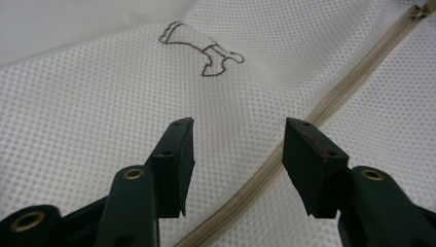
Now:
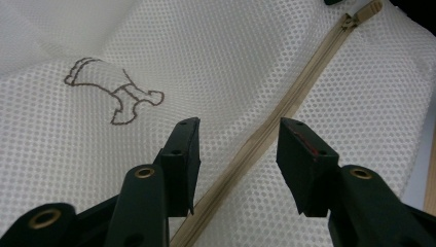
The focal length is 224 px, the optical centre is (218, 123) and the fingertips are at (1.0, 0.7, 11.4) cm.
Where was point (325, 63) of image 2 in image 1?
[395, 44]
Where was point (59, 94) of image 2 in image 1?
[155, 50]
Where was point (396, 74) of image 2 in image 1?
out of view
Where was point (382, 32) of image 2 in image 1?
out of view
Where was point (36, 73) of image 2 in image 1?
[139, 31]
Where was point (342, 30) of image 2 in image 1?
[411, 19]
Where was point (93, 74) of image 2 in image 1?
[184, 35]
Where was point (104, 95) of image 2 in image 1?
[195, 52]
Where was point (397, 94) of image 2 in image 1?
out of view
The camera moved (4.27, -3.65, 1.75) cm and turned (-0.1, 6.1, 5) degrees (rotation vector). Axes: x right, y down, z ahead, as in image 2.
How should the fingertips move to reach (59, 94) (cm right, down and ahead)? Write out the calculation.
In image 1: (155, 50)
Lens distortion: small
Corrected for the turn = (155, 50) rotated by (0.1, -6.1, -5) degrees = (122, 54)
Parallax in x = 122 − 59 = 63 px
Pixels from centre = 122 − 218 = -96 px
Depth = (focal length × move right − pixels from centre × move ahead) / parallax = (224 × 4.27 − (-96) × 1.75) / 63 = (956.48 − (-168)) / 63 = 1124.48 / 63 = 17.8 cm
Right of the camera ≈ -12.8 cm
Down from the camera ≈ -2.4 cm
Offset = (right, down, depth) − fingertips = (-12.8, -2.4, 17.8) − (1.0, 0.7, 11.4) = (-13.8, -3.1, 6.4) cm
Would the fingertips close on that exact spot? no
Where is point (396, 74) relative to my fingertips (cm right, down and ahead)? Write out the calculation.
In image 1: out of view, so can't triangulate
Depth ≈ 16.9 cm
Right of the camera ≈ 13.6 cm
Down from the camera ≈ -3.8 cm
Offset = (right, down, depth) − fingertips = (13.6, -3.8, 16.9) − (1.0, 0.7, 11.4) = (12.6, -4.5, 5.5) cm
Would the fingertips close on that exact spot? no
